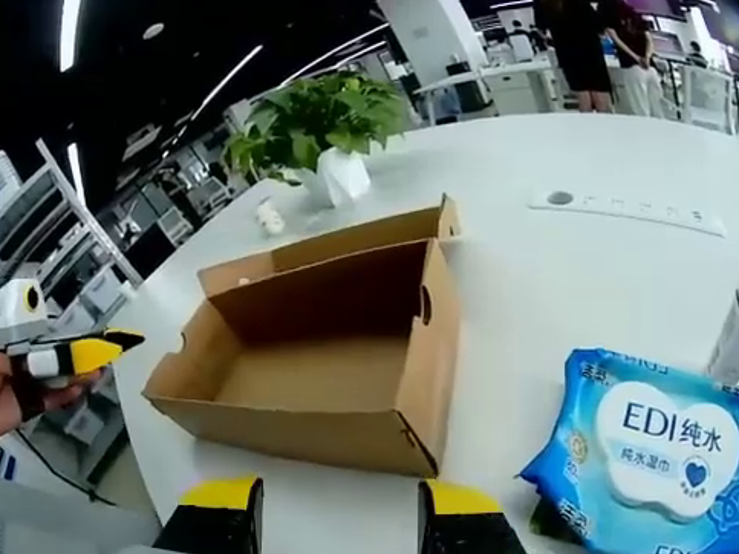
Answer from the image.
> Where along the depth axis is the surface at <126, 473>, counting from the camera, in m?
1.331 metres.
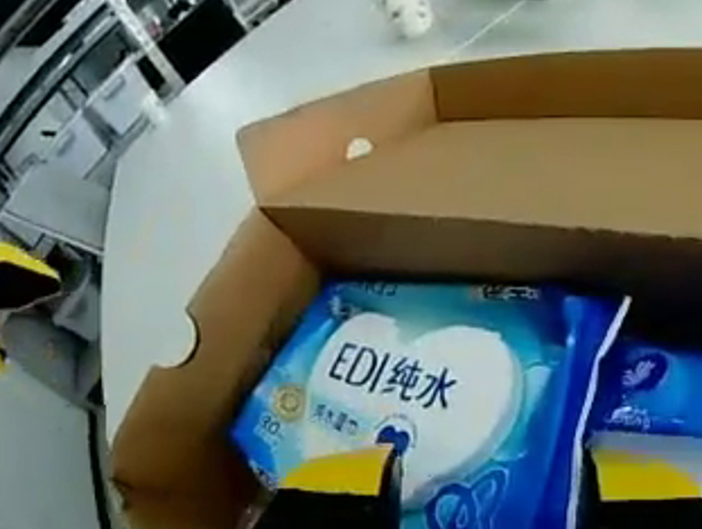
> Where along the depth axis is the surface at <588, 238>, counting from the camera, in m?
0.115 metres.
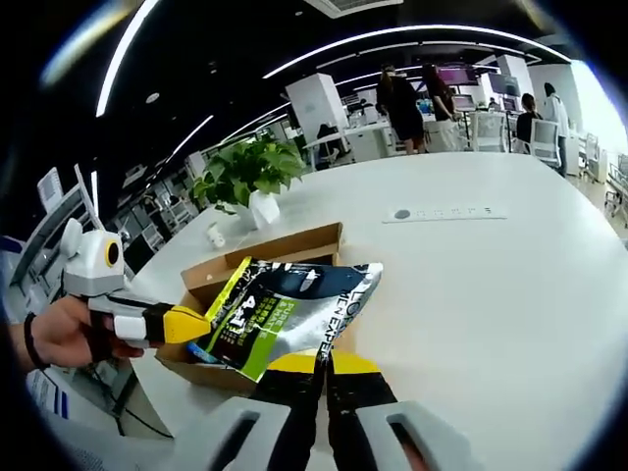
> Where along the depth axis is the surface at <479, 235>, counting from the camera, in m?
0.309 metres.
